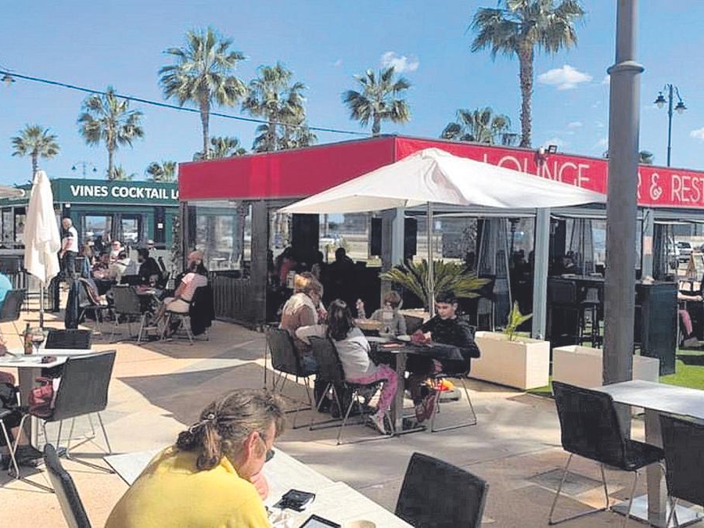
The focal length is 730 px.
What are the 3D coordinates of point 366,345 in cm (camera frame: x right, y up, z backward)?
(11, -63, -568)

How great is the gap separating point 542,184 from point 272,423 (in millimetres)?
5056

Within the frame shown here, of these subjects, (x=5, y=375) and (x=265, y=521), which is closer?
(x=265, y=521)

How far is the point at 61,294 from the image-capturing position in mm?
15817

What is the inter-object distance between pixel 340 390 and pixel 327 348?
70cm

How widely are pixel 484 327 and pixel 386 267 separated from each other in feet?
8.74

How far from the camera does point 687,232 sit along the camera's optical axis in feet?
68.3

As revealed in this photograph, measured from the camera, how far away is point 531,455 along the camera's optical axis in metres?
5.34

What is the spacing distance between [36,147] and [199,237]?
131 feet

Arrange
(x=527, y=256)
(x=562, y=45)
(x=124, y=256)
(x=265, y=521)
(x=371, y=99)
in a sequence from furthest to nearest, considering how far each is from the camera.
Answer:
(x=371, y=99) > (x=562, y=45) > (x=124, y=256) > (x=527, y=256) > (x=265, y=521)

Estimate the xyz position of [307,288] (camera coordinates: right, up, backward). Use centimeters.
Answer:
(-42, -23, -678)

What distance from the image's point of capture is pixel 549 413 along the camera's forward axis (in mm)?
6505

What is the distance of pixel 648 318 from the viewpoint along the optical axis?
762 centimetres

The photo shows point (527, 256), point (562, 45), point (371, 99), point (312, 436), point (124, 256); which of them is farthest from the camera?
point (371, 99)

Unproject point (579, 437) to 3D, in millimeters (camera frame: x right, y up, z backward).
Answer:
(1261, -965, -4094)

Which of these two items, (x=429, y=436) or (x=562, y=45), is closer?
(x=429, y=436)

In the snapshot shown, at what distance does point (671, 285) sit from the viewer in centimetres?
792

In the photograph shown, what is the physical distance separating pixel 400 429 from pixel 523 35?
20.8 meters

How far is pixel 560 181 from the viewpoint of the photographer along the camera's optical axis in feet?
33.7

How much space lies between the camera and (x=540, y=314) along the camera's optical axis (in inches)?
371

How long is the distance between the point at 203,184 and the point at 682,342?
8.07 metres

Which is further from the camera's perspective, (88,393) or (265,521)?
(88,393)

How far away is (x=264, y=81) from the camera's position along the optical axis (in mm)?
32141
